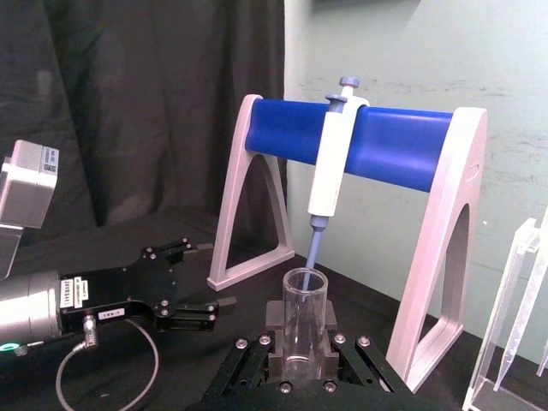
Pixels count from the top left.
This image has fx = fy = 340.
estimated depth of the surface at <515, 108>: 0.559 meters.
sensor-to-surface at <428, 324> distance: 0.439 meters.
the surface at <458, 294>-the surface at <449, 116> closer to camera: The surface at <449, 116>.
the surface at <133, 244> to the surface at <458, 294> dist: 0.536 meters.
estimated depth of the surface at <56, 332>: 0.269 meters.
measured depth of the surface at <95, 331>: 0.277 meters.
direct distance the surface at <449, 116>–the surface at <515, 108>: 0.392 meters.
